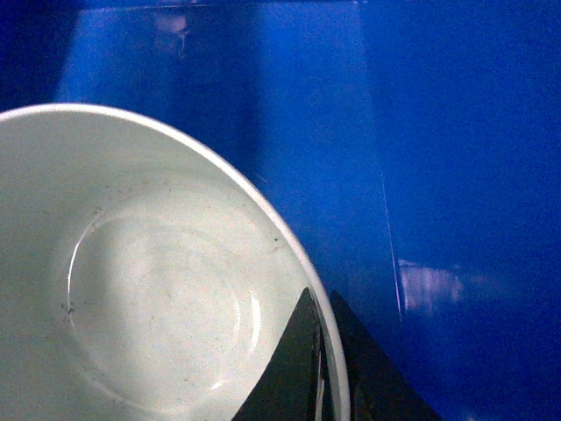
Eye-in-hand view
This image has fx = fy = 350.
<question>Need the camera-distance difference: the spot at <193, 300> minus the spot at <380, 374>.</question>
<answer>4.9cm</answer>
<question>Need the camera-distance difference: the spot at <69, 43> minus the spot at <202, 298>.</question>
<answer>13.6cm</answer>
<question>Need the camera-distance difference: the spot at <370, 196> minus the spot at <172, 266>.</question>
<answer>7.5cm</answer>
